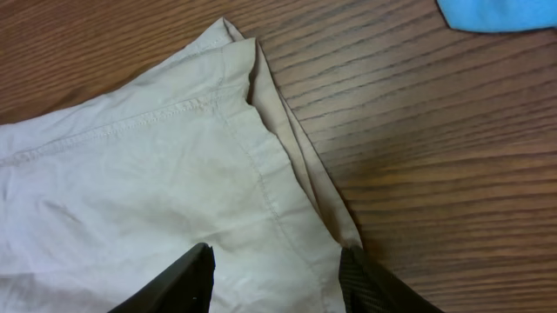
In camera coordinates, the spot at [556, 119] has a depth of 16.9 centimeters.
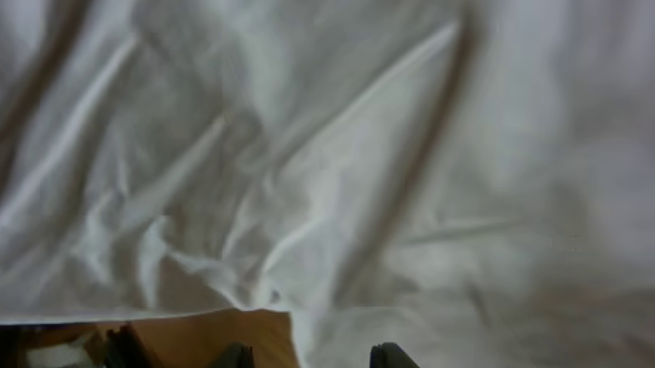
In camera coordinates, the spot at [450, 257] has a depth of 20.0 centimeters.
